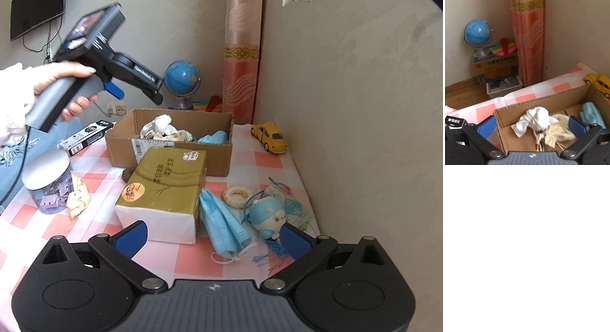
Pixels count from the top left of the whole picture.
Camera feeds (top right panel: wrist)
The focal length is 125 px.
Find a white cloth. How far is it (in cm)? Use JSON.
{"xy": [535, 121], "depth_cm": 22.3}
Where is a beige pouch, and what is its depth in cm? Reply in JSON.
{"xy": [559, 134], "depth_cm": 23.1}
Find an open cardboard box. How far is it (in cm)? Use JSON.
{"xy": [542, 100], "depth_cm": 24.9}
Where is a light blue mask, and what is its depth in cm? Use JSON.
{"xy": [592, 114], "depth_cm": 24.5}
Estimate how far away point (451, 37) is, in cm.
80.6
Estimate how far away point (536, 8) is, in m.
0.573
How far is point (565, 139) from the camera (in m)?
0.231
